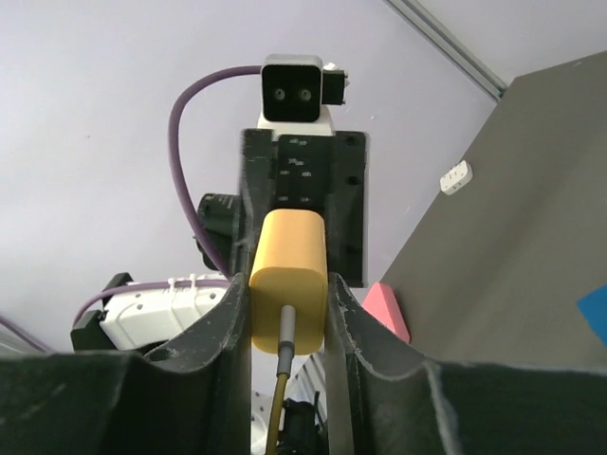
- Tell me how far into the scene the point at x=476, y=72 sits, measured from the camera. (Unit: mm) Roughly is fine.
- 815 mm.
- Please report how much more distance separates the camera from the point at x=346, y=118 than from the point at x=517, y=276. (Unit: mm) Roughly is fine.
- 296 mm.
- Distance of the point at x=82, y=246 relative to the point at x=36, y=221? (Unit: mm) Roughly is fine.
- 96 mm.
